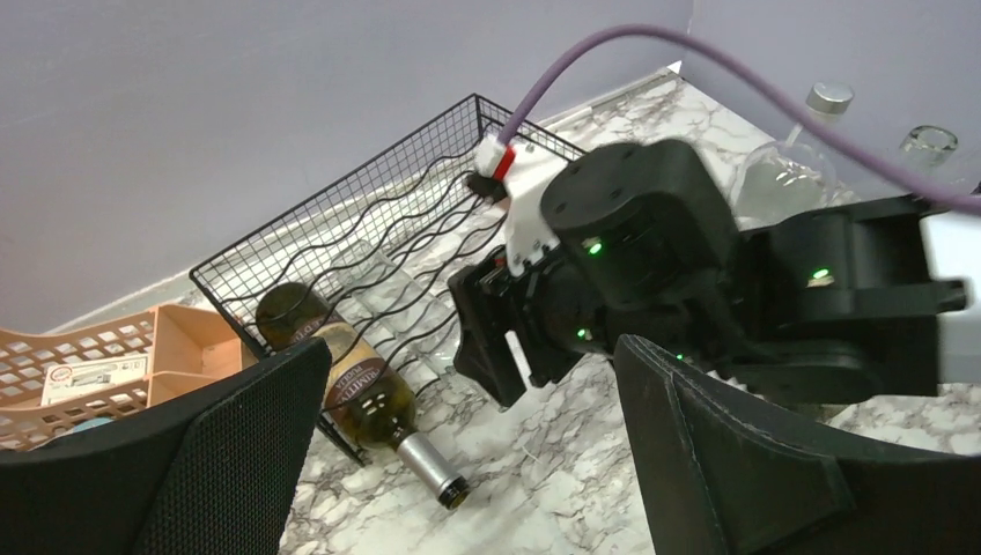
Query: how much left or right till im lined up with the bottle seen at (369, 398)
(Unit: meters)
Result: 0.104 meters left
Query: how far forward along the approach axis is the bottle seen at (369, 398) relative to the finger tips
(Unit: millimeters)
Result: roughly 130 millimeters
